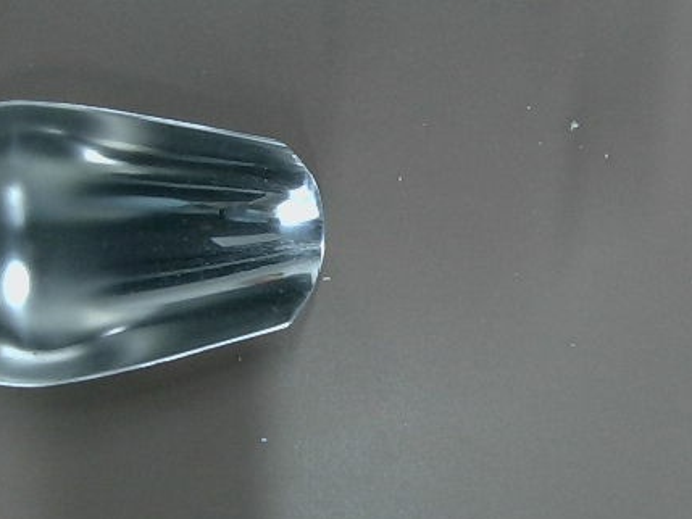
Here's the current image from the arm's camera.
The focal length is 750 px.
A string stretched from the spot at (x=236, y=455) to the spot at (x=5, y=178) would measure 5.3 in.
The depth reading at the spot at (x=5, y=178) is 10.3 in.
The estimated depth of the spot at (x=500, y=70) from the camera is 11.0 in.
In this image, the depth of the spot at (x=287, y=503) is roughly 12.0 in.
